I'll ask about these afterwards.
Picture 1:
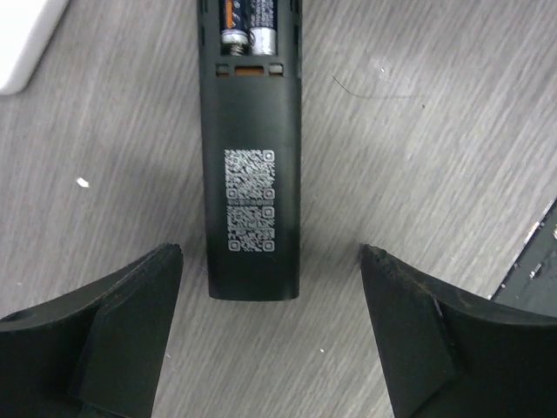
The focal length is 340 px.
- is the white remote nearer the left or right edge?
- left
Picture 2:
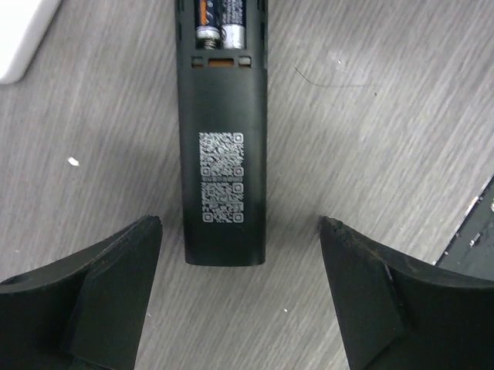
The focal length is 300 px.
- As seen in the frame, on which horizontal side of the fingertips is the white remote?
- left
